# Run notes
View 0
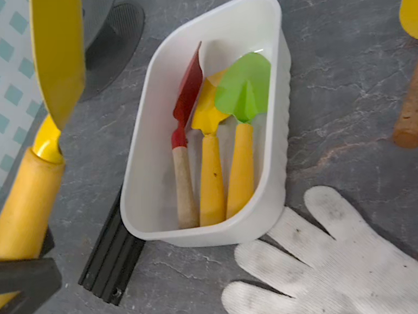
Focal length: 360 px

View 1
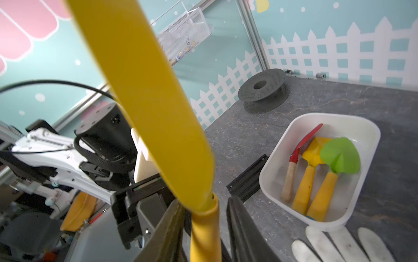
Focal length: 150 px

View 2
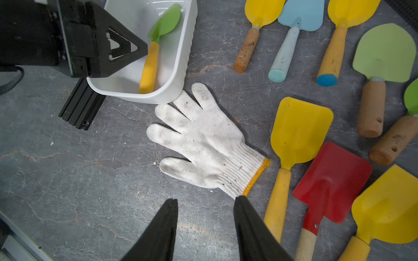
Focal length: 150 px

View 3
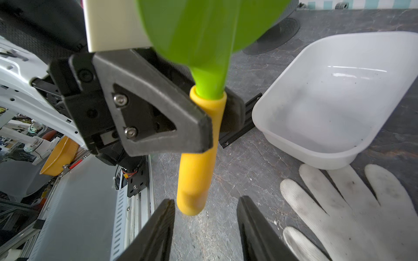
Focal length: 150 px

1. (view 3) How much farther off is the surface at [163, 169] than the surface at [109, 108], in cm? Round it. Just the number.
31
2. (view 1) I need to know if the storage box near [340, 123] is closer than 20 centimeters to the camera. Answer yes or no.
No
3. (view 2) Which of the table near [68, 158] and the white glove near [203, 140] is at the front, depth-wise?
white glove
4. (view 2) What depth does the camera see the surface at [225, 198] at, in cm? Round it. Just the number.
24
